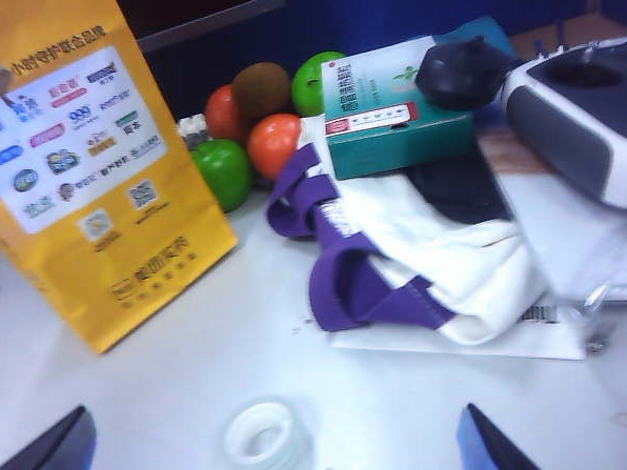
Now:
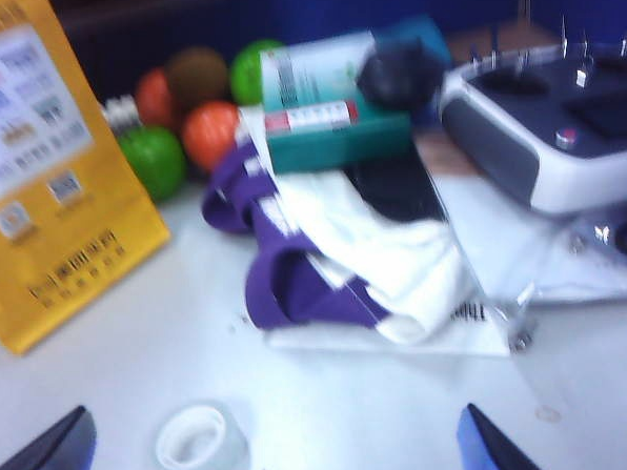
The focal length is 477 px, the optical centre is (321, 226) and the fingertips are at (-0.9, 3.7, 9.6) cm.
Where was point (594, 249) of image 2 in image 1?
out of view
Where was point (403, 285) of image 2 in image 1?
[467, 285]
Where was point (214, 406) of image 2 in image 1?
[279, 403]
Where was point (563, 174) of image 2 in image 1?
out of view
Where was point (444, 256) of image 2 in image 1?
[511, 255]
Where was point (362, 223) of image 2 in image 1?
[424, 224]
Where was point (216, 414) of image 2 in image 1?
[282, 410]
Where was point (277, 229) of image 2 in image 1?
[338, 231]
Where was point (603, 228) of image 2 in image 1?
out of view
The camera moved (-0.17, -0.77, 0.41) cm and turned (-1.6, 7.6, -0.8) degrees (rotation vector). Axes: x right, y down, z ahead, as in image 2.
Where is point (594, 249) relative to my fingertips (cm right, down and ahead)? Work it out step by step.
Match in image 1: out of view, so can't triangulate
Estimated depth ~ 27.9 cm
Right of the camera ~ 15.8 cm
Down from the camera ~ 1.3 cm
From the fingertips = (right, down, depth) - fingertips = (15.8, 1.3, 27.9) - (-0.9, 3.7, 9.6) = (16.7, -2.4, 18.3) cm
Would the fingertips close on that exact spot? no
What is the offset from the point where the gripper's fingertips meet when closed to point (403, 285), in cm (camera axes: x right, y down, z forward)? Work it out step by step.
Match in image 1: (467, 285)
Lens distortion: small
Without the rotation = (467, 285) rotated by (1.6, -7.6, 0.8) degrees = (399, 271)
Disparity in y = 271 - 285 = -14 px
Pixels from centre = 271 - 226 = 45 px
Depth = (focal length * move down - pixels from centre * move ahead) / disparity = (477 * (-0.77) - 45 * 0.41) / (-14) = (-367.29 - 18.45) / (-14) = -385.74 / (-14) = 27.6 cm
Right of the camera = (x - centre x) * depth / focal length = (403 - 321) * 27.6 / 477 = 4.7 cm
Down from the camera = (y - centre y) * depth / focal length = (285 - 226) * 27.6 / 477 = 3.4 cm
From the fingertips = (right, down, depth) - fingertips = (4.7, 3.4, 27.6) - (-0.9, 3.7, 9.6) = (5.6, -0.3, 18.0) cm
Would the fingertips close on that exact spot? no
